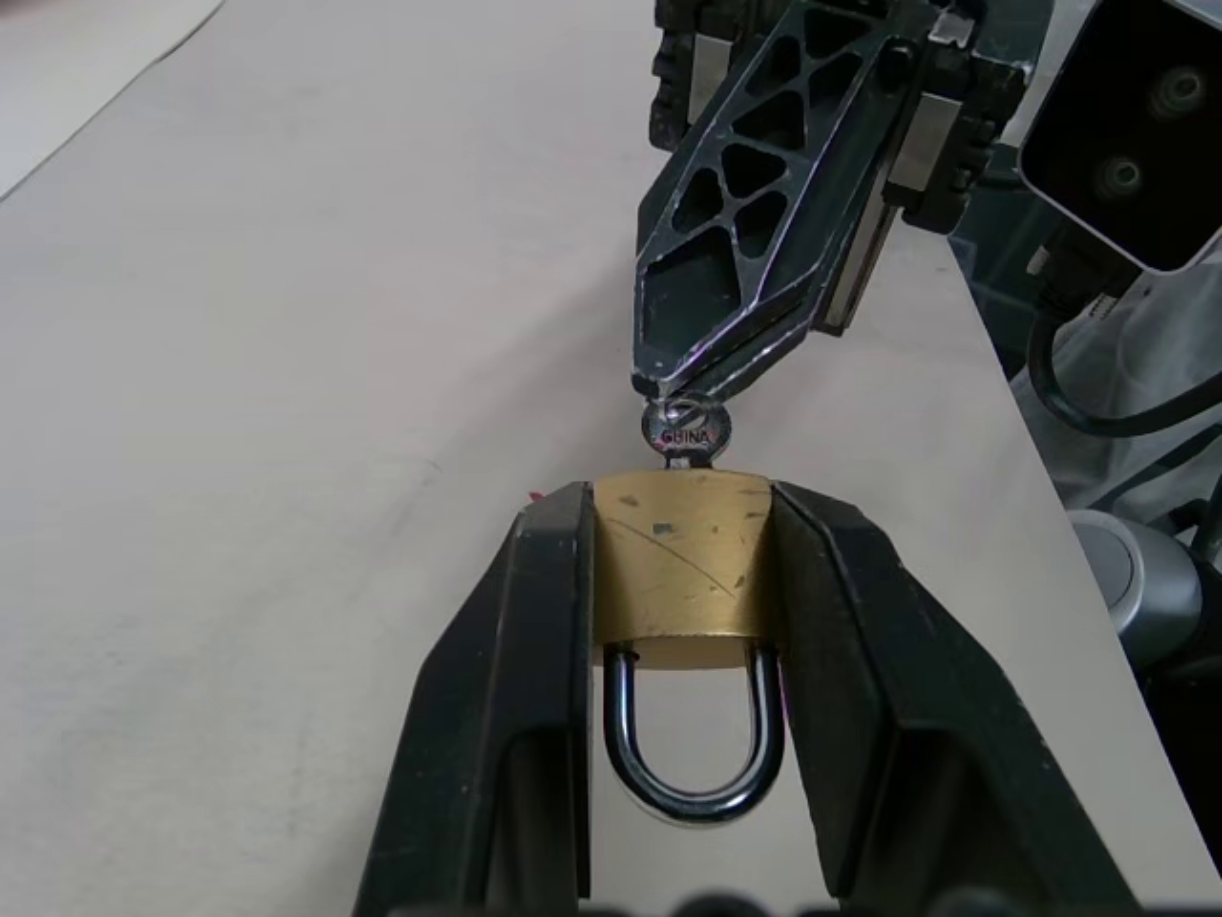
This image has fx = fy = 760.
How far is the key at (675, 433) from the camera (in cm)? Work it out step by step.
Real span ≈ 1.2 cm
Endpoints: (642, 433), (730, 433)
Span in pixels = 730 − 642 = 88 px
Depth = focal length × real span ÷ span in pixels = 760 × 1.2 ÷ 88 = 10.4 cm
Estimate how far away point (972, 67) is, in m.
0.117
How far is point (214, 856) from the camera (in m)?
0.148
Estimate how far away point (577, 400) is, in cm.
24.9
